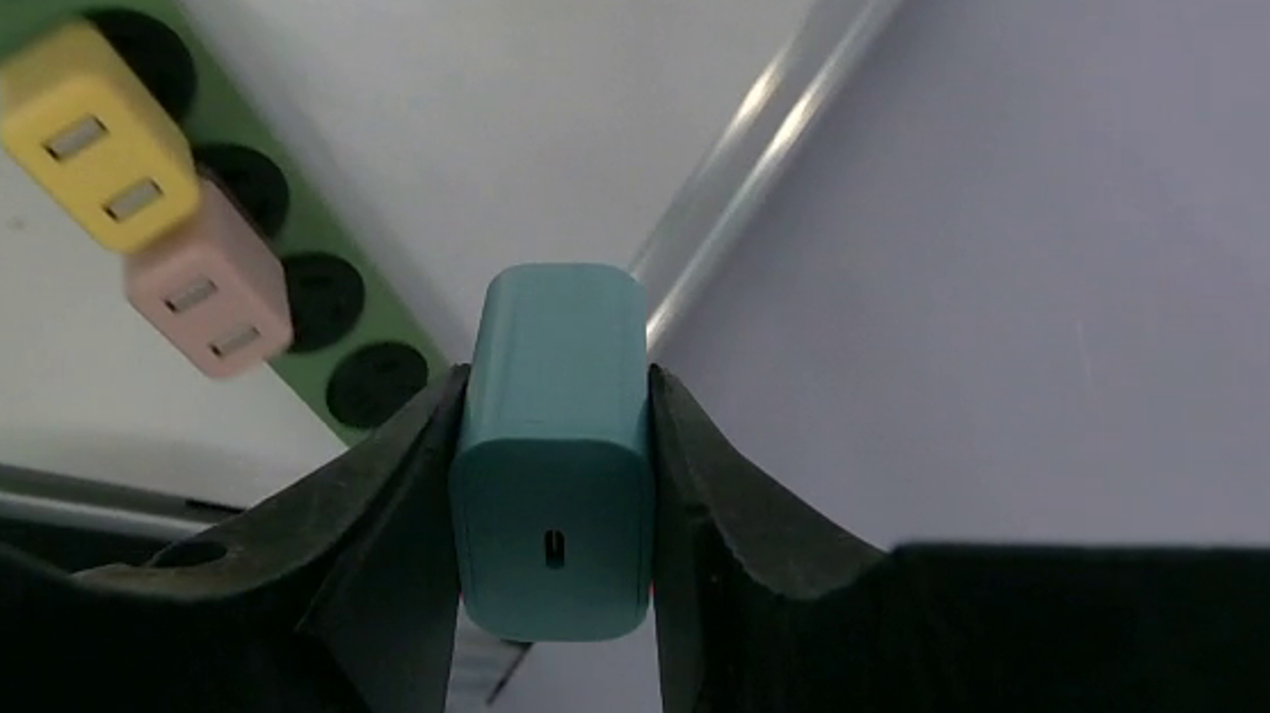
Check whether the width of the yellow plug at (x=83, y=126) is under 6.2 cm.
yes
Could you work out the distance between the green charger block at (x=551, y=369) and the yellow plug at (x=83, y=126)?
12.9 cm
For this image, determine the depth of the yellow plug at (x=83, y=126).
19.0 cm
